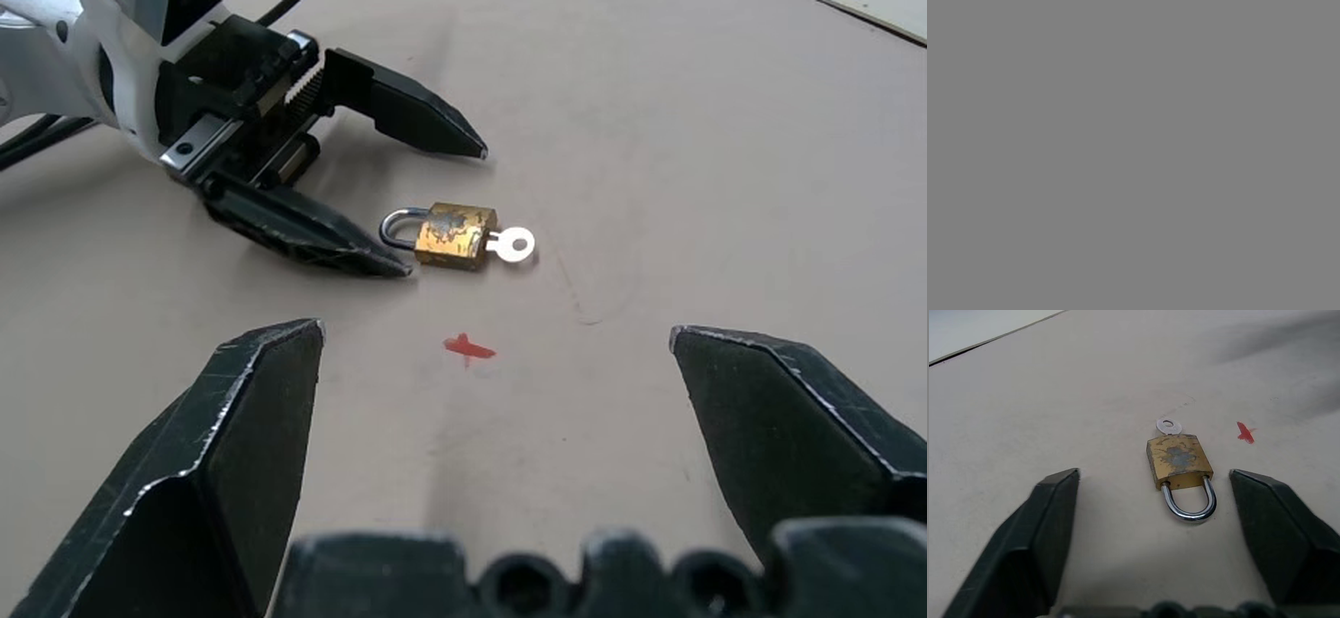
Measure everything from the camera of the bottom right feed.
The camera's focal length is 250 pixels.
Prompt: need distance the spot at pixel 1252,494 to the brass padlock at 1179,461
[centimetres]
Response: roughly 2.9 cm

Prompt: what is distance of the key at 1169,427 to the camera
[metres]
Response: I'd say 0.123 m.

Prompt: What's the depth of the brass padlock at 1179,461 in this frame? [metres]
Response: Roughly 0.100 m.

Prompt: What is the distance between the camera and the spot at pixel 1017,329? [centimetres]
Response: Depth: 20.4 cm.

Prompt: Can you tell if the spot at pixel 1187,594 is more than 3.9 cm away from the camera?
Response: yes

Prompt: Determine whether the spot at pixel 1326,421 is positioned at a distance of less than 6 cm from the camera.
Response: no

